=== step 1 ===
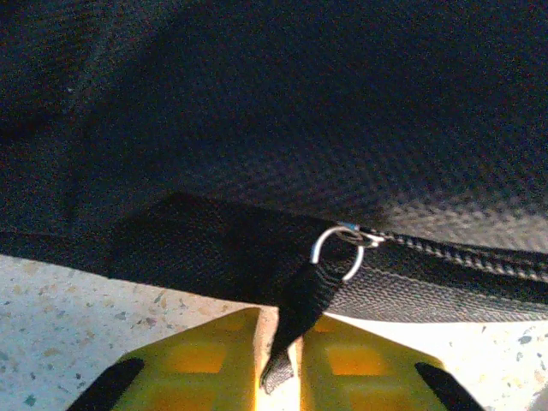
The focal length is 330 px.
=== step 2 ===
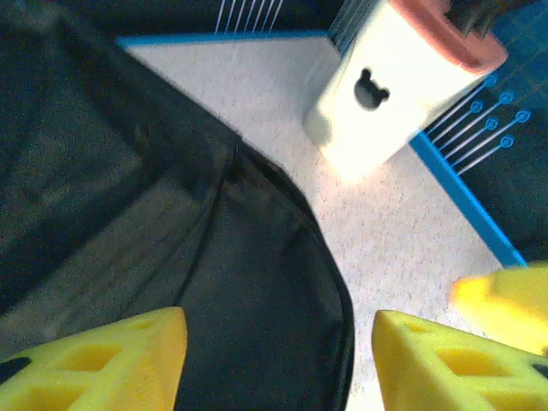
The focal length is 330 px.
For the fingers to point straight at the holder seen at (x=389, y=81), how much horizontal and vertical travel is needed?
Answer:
right by 5 in and up by 1 in
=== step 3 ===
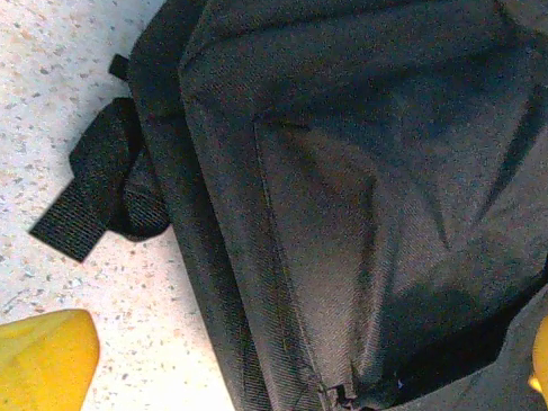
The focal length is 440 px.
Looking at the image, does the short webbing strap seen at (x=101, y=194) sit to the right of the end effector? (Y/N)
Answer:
N
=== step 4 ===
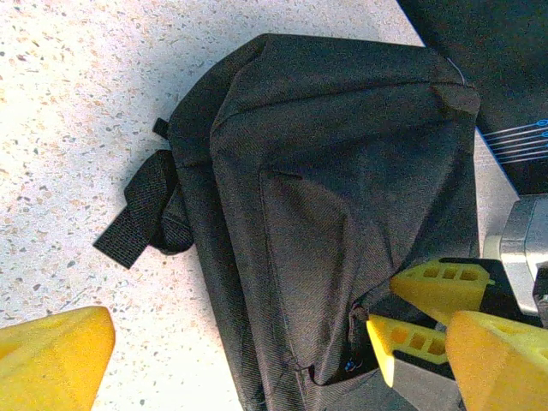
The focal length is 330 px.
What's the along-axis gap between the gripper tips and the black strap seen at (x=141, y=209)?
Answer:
4 in
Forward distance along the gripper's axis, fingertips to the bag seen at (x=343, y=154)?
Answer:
6 in
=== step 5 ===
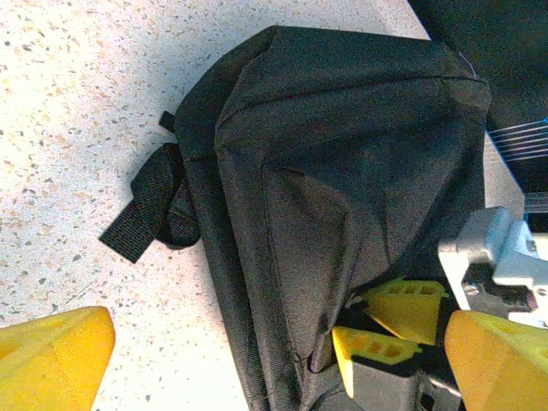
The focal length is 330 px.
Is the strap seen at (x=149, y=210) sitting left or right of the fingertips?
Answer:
left
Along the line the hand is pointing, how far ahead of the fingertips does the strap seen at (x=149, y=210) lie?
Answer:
4 in
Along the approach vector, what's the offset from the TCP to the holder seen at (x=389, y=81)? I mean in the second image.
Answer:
12 in
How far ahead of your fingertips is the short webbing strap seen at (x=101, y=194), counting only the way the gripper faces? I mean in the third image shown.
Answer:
4 in
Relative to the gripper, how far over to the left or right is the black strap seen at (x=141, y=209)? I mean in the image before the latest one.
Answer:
left by 3 in
